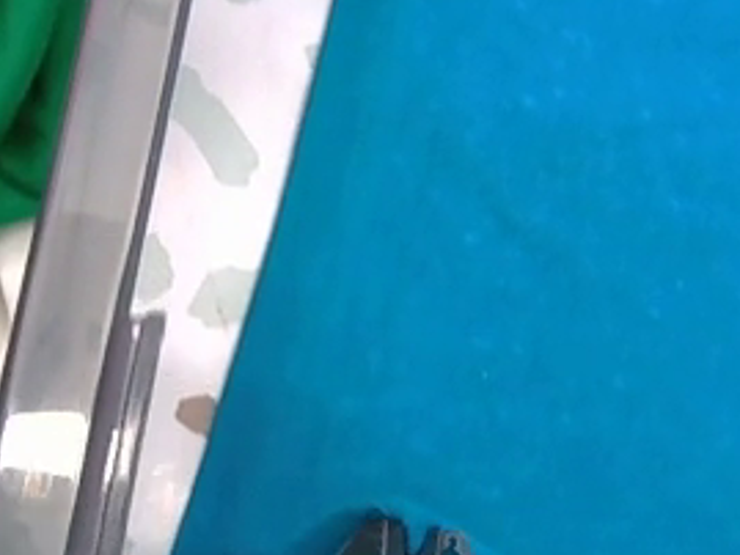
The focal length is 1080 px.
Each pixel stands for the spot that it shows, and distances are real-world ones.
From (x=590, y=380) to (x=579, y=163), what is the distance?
5.3cm

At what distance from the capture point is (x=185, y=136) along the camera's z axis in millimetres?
244

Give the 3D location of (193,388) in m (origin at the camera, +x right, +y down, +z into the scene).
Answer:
(-0.037, 0.024, 0.229)

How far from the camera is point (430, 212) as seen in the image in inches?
9.75

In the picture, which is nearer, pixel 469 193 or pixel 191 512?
pixel 191 512

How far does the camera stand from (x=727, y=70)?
270mm

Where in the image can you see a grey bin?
[111,314]

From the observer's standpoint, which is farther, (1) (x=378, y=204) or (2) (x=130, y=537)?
(1) (x=378, y=204)

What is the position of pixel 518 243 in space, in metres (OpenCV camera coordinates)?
(0.035, -0.008, 0.249)

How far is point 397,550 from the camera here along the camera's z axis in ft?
0.43

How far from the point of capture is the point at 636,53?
267 millimetres

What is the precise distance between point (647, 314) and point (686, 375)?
17mm

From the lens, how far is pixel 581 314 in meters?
0.25

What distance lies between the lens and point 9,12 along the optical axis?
19.7 cm

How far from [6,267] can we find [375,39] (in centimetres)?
10.0

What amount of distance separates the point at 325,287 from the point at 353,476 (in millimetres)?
42

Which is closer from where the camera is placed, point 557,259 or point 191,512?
point 191,512

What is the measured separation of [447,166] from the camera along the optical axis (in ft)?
0.82
